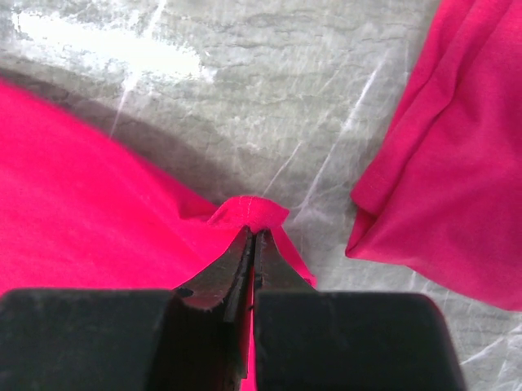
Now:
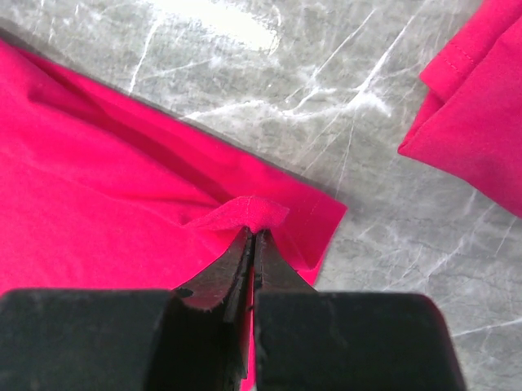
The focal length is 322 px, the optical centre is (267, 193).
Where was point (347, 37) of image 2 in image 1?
[280, 167]
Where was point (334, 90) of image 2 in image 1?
hidden
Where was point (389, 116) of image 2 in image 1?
[331, 223]
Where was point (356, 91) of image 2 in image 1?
[299, 208]
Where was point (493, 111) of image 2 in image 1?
[416, 221]
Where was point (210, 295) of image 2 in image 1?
on the gripper
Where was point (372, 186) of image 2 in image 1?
[329, 281]
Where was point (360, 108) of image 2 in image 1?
[305, 221]
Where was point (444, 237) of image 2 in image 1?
hidden
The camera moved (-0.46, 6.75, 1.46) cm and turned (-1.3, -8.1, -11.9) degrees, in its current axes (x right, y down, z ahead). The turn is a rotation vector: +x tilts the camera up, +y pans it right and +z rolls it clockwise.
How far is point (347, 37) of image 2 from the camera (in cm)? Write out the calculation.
Same point in image 1: (280, 167)
Lens distortion: small
With the camera's turn undone = (280, 167) rotated by (1.3, 8.1, 11.9) degrees = (332, 167)
Parallax in y = 167 - 37 = 130 px
Pixels from centre = 167 - 193 = -26 px
Depth = (focal length * move down - pixels from centre * move ahead) / parallax = (322 * 6.75 - (-26) * 1.46) / 130 = (2173.5 - (-37.96)) / 130 = 2211.46 / 130 = 17.0 cm
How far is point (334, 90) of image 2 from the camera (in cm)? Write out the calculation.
Same point in image 1: hidden, so can't triangulate
Estimated depth ≈ 17.8 cm
